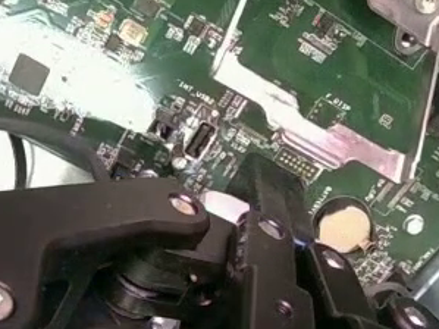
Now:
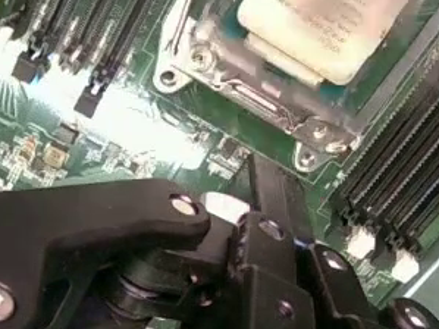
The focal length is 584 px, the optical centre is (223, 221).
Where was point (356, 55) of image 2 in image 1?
out of view
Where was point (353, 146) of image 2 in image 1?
out of view
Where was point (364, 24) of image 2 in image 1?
out of view
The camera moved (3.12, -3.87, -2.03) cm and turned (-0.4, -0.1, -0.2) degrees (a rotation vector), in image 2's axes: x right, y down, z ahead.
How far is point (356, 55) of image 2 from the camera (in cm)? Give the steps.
Match in image 1: out of view, so can't triangulate
Depth by eye ~ 18.3 cm
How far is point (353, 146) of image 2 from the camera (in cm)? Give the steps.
Match in image 1: out of view, so can't triangulate
Depth by eye ~ 20.2 cm
